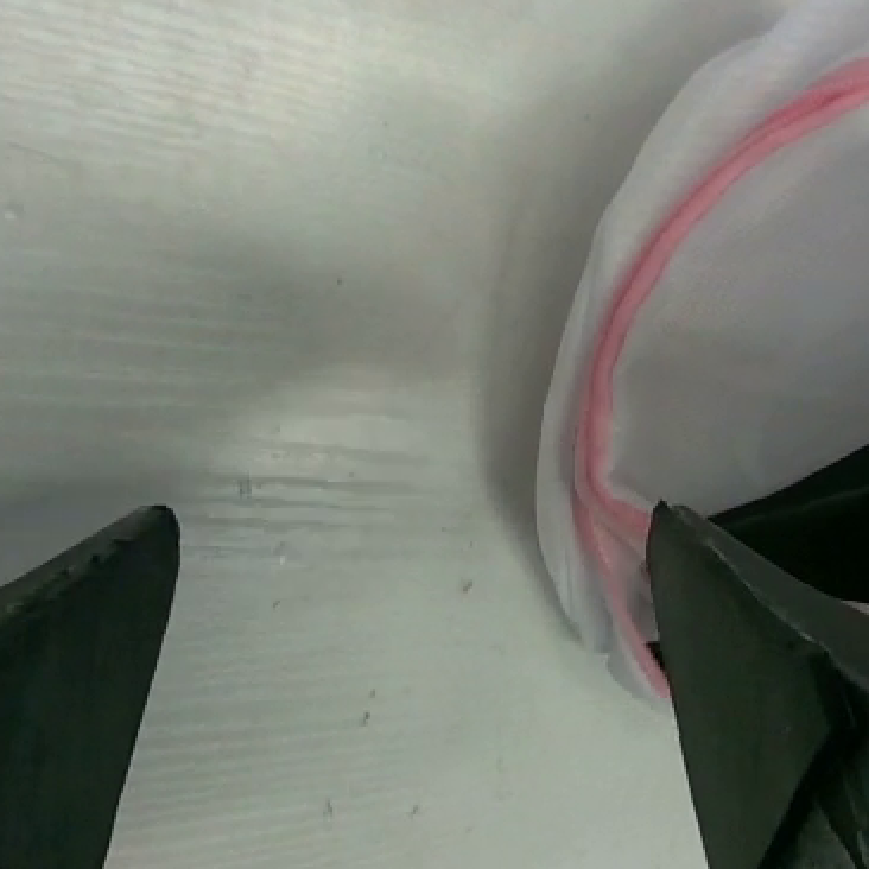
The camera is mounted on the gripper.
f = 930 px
How far in front of the tool tip does the bag seen at 865,195 sit along the approach axis, ignoring sideways offset?
A. 0.088 meters B. 0.061 meters
Answer: A.
Need the left-right offset of the bag seen at 865,195 wrt the fingertips.
A. 0.098 meters to the right B. 0.098 meters to the left
Answer: A.
